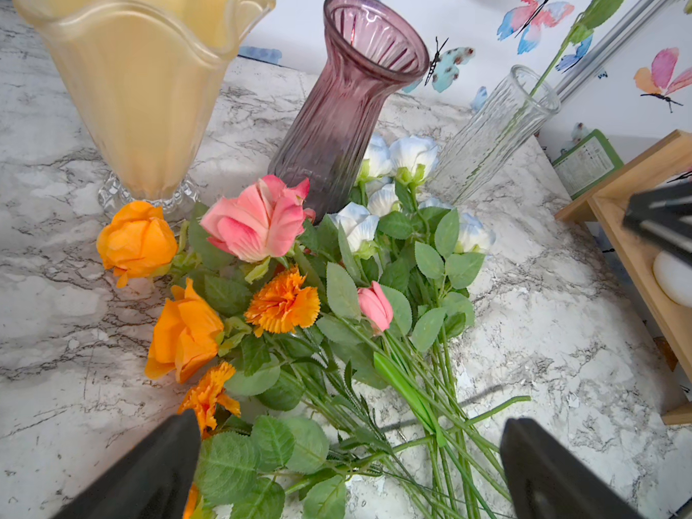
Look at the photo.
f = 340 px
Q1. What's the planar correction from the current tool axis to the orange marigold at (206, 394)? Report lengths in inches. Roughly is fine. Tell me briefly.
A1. It's 4 in left and 5 in down.

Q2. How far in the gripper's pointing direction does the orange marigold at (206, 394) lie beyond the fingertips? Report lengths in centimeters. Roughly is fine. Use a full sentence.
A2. Along the gripper's pointing direction, the orange marigold at (206, 394) lies ahead of the fingertips by 11 cm.

